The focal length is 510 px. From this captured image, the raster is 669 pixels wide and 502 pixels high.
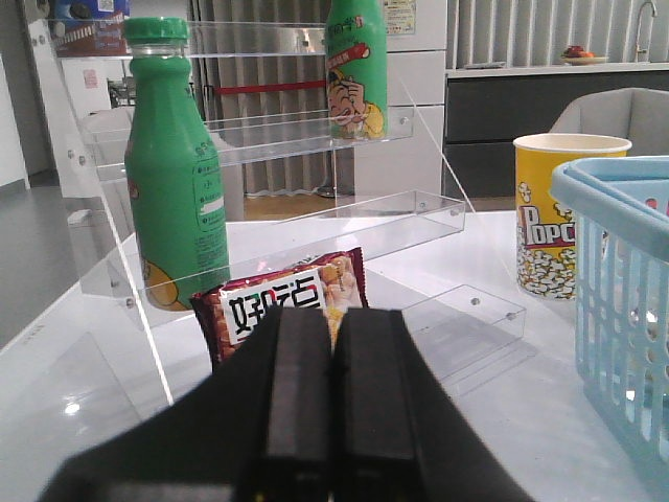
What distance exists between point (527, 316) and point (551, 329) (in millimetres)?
34

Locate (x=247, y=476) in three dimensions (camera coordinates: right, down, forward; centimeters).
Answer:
(-1.1, 3.0, 6.3)

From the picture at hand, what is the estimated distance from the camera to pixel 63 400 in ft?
1.478

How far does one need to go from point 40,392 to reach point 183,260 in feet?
0.714

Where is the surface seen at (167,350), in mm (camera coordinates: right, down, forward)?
(-171, 126, 526)

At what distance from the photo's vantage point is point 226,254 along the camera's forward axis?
40.1 centimetres

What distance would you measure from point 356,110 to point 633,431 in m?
0.365

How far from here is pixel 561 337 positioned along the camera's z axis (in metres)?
0.520

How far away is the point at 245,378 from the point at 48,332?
0.574 m

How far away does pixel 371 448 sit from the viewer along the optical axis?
2.74 inches

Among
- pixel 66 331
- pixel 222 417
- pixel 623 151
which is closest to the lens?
pixel 222 417

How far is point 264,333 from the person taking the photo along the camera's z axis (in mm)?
103

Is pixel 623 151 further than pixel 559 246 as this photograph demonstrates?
No

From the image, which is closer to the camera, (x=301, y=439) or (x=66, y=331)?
(x=301, y=439)

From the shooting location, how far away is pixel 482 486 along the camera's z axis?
0.212ft

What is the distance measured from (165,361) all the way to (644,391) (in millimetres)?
408

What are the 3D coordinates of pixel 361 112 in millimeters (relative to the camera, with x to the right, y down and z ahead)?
(27, -120, 532)

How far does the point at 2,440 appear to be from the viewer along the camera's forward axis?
402mm

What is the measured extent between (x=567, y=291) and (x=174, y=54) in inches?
19.05

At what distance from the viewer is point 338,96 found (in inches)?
21.08

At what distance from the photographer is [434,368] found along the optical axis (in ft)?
1.560

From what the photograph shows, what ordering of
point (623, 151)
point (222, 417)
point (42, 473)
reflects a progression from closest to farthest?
point (222, 417), point (42, 473), point (623, 151)

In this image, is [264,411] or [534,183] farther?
[534,183]
